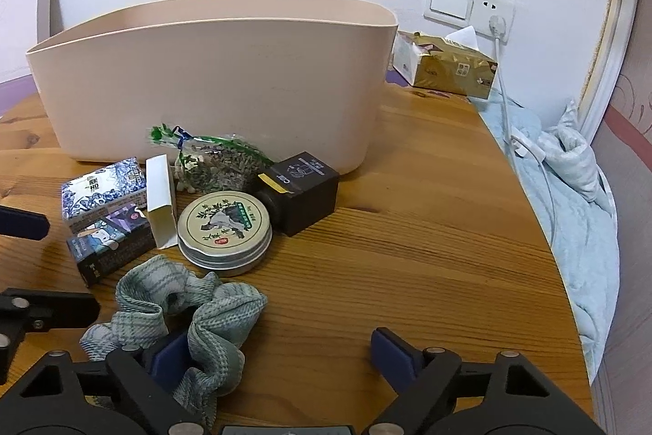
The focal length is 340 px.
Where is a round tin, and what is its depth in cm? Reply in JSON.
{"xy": [224, 231], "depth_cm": 18.4}
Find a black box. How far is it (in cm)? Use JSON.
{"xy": [297, 190], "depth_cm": 19.0}
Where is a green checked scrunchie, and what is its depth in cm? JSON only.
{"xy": [158, 288], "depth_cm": 13.0}
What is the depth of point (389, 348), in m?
0.118
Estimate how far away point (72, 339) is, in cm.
15.6
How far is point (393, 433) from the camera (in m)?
0.057
